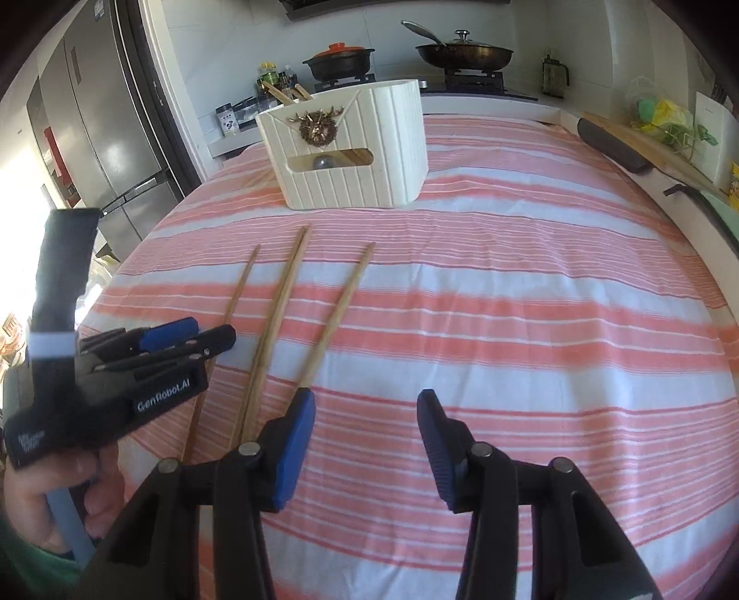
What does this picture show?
It shows two grippers over a striped tablecloth with wooden sticks and a ribbed container on it, in a kitchen.
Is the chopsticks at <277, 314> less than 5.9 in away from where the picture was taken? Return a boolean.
false
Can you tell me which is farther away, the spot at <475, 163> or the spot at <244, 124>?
the spot at <244, 124>
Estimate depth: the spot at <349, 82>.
28.4 in
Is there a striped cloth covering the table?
Yes, the table is covered with a striped cloth.
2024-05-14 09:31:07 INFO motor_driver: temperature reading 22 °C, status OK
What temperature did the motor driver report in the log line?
The motor driver reported 22 °C.
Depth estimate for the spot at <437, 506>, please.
4.2 in
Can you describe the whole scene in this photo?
A table with a striped cloth fills most of the view, holding several thin wooden sticks and a cream ribbed container with a deer-head ornament. A hand at the left holds a black gripper device, and the jaws of another gripper reach in from the bottom. Behind the table is a kitchen with cookware on a stove and a tall refrigerator.
